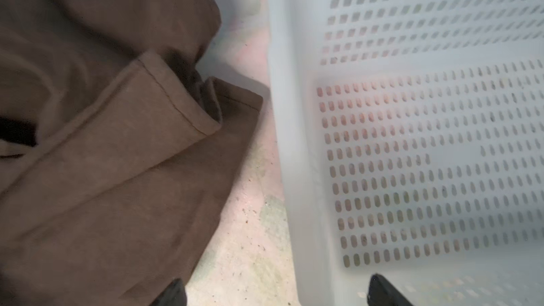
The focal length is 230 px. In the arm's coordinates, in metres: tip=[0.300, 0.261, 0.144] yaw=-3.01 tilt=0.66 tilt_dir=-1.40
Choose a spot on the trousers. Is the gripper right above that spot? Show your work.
Trousers: pixel (68, 156)
Spot straight below the gripper: (275, 238)
Gap right in the image ~ -0.136 m
Gap up in the image ~ 0.061 m
Image right, in the arm's axes = (cos(yaw), sin(yaw)) = (cos(-3.01), sin(-3.01)) = (-0.991, -0.131)
Image up, in the arm's axes = (-sin(yaw), cos(yaw)) = (0.131, -0.991)
Move = gap right * image right + gap up * image up = -0.136 * (-0.991, -0.131) + 0.061 * (0.131, -0.991) = (0.143, -0.043) m
Target = tip + move = (0.300, 0.261) + (0.143, -0.043) = (0.443, 0.218) m
Distance to move = sqrt(0.143**2 + (-0.043)**2) = 0.149 m
Lined up (within 0.02 m)? 0.149 >= 0.02, so no
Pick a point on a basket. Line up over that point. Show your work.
Basket: pixel (436, 138)
Spot straight below the gripper: (275, 238)
Gap right in the image ~ 0.167 m
Gap up in the image ~ 0.092 m
Image right, in the arm's axes = (cos(yaw), sin(yaw)) = (cos(-3.01), sin(-3.01)) = (-0.991, -0.131)
Image up, in the arm's axes = (-sin(yaw), cos(yaw)) = (0.131, -0.991)
Move = gap right * image right + gap up * image up = 0.167 * (-0.991, -0.131) + 0.092 * (0.131, -0.991) = (-0.153, -0.113) m
Target = tip + move = (0.300, 0.261) + (-0.153, -0.113) = (0.147, 0.148) m
Distance to move = sqrt((-0.153)**2 + (-0.113)**2) = 0.190 m
Lined up before the move (within 0.02 m)? 0.190 >= 0.02, so no
